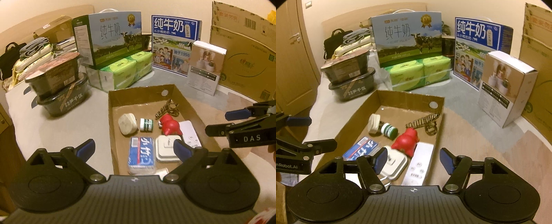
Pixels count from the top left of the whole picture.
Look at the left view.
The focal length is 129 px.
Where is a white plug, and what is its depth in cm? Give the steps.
Location: (128, 124)
Opposite edges: (125, 113), (129, 134)
Size in pixels = sqrt((129 - 125)^2 + (134 - 113)^2) = 21 px
Real size: about 5.3 cm
Depth = focal length * real size / size in pixels = 129 * 5.3 / 21 = 32.6 cm
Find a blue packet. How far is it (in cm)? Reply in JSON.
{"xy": [141, 155], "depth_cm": 24.2}
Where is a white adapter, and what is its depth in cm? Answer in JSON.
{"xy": [166, 151], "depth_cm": 25.7}
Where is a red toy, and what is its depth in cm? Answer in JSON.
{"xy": [170, 125], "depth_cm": 29.8}
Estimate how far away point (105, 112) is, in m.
0.40
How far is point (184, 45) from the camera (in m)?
0.48
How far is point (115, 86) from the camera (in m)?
0.44
